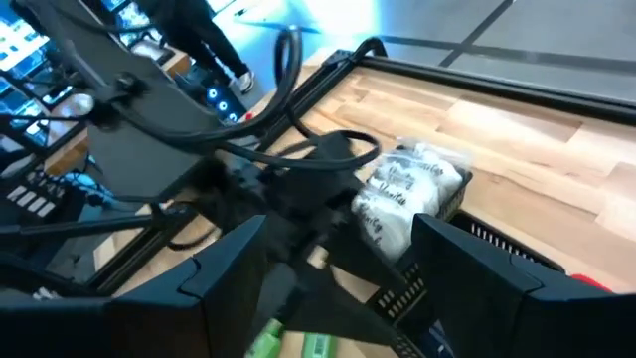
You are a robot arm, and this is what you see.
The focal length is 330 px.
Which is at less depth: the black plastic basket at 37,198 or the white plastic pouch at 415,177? The white plastic pouch
